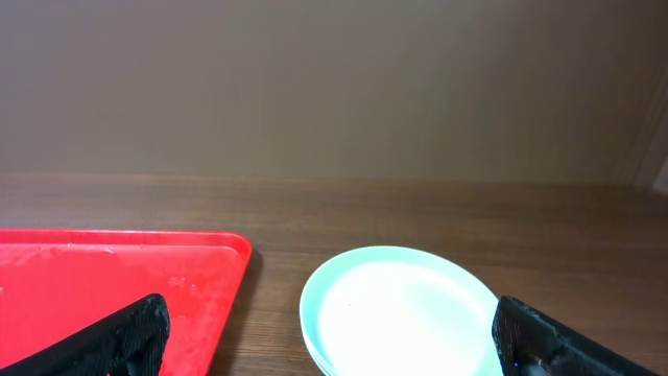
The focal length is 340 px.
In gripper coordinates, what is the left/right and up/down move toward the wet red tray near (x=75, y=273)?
11.5 in left; 7.0 in down
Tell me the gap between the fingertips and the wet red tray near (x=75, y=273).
16.3 in
